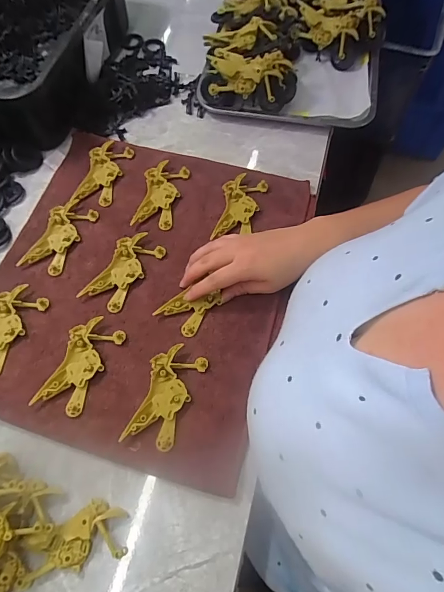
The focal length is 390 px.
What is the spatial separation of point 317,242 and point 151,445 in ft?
0.872

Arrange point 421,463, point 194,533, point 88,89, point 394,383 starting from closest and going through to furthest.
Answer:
point 421,463 → point 394,383 → point 194,533 → point 88,89

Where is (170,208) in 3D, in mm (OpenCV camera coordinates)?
(-66, -112, 496)

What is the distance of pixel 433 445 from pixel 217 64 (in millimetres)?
534

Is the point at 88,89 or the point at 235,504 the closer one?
the point at 235,504

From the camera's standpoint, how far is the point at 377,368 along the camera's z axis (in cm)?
23.6

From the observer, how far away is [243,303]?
0.437 meters

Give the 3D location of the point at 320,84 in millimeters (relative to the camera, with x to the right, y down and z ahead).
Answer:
(157, -336, 613)

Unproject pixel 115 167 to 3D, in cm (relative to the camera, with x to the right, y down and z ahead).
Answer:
(-14.4, -17.5, 52.4)

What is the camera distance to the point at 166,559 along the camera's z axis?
34.1 centimetres

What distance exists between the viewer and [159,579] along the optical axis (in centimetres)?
33.5

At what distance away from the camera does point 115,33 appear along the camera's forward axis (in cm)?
64.5

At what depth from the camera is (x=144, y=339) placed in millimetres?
423

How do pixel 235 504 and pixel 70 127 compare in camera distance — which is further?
pixel 70 127

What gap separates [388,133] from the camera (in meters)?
0.973

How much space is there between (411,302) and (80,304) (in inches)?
13.47

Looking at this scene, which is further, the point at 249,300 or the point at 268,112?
the point at 268,112

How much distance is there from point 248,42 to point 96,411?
1.817 feet

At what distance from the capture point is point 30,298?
44.8cm

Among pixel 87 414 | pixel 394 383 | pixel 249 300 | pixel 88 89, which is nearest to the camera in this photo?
pixel 394 383

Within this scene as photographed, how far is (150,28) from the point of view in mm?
747

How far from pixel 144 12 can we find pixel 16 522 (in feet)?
2.731

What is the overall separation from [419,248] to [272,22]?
50.1 cm
